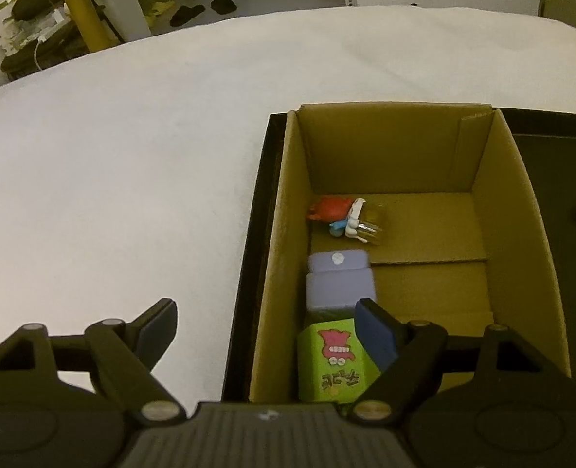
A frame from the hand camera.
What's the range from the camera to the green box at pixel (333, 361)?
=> Approximately 182mm.
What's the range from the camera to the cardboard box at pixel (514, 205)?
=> The depth is 192mm.
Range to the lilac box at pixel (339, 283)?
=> Maybe 213mm.
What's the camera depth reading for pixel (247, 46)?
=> It's 510mm away.
